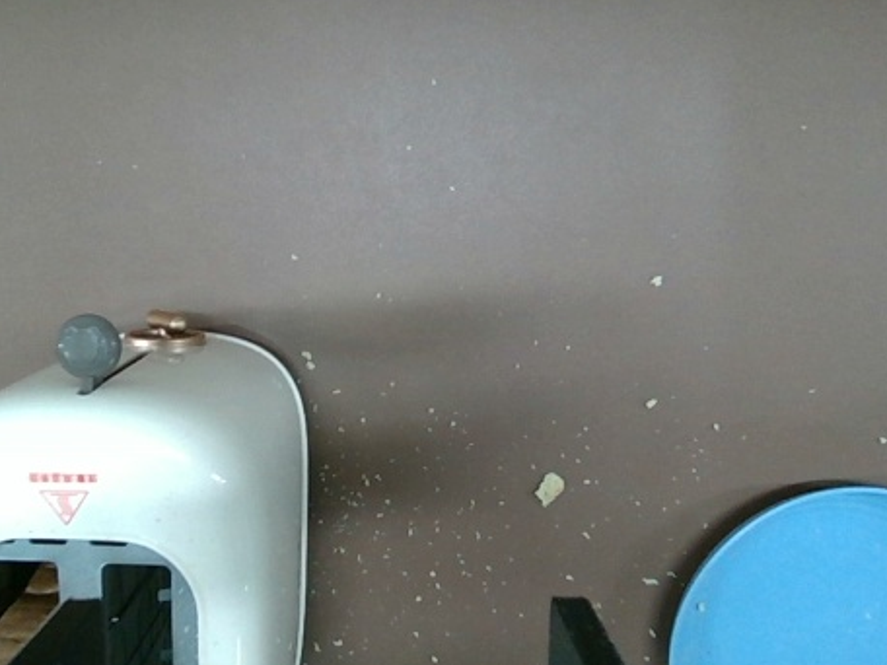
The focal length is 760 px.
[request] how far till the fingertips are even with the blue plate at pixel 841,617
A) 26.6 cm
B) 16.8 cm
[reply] A
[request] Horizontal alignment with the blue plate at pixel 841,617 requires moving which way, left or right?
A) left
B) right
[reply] B
